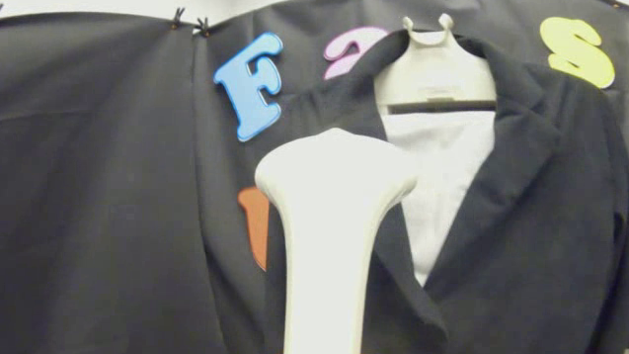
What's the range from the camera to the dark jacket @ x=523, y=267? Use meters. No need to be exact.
0.24
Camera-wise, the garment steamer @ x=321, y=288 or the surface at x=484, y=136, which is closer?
garment steamer @ x=321, y=288
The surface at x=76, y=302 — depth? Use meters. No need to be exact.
0.60
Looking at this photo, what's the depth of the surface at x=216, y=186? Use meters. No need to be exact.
0.97
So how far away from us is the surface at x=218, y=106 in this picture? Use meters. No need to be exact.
1.02
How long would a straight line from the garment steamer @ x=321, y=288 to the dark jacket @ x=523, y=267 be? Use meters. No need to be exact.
0.23
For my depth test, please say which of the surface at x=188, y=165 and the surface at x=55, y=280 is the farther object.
surface at x=188, y=165
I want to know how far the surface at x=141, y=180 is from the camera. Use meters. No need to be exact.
0.82
